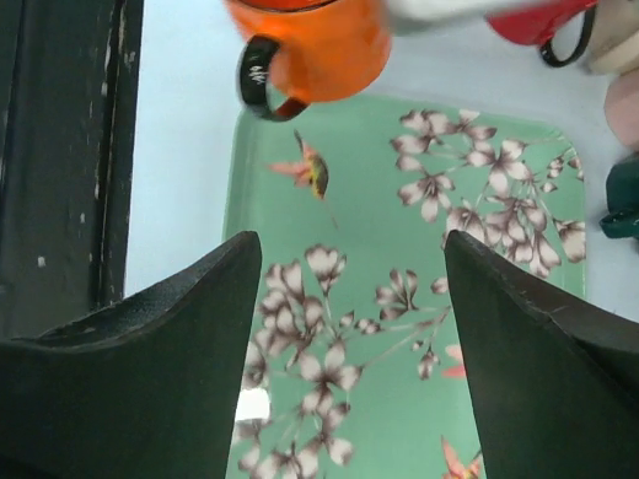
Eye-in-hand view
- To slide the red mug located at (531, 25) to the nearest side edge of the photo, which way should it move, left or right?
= right
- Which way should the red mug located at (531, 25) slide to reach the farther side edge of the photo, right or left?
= left
